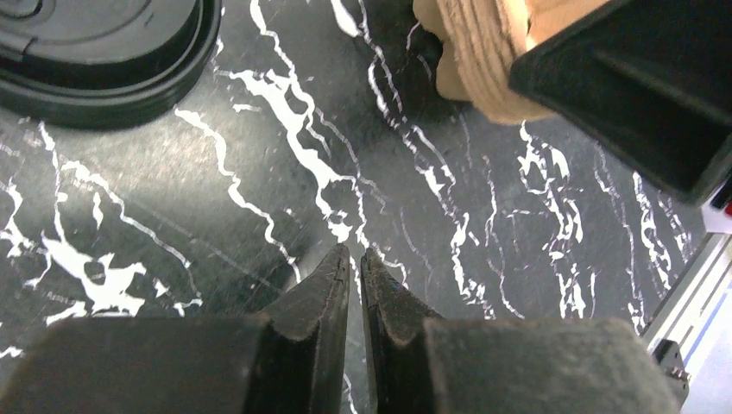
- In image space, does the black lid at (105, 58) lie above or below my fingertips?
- Above.
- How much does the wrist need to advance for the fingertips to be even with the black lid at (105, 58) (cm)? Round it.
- 2 cm.
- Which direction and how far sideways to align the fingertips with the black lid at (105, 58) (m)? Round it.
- 0.07 m to the left.
